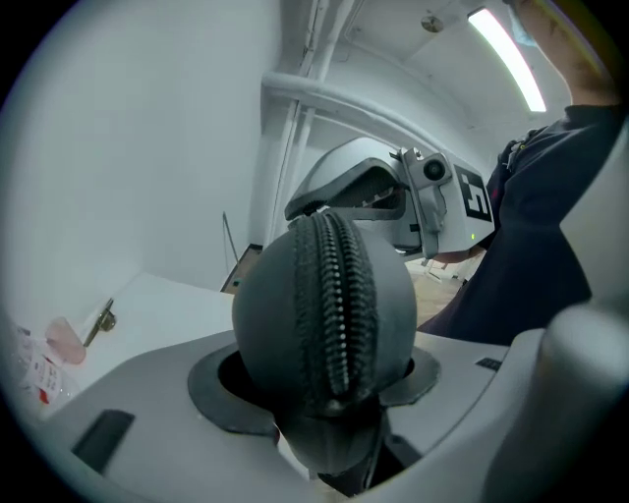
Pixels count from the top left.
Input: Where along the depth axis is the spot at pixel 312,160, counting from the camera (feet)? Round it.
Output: 6 feet
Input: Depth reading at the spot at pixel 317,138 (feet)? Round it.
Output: 5 feet
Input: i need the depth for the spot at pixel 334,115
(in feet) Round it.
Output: 5 feet
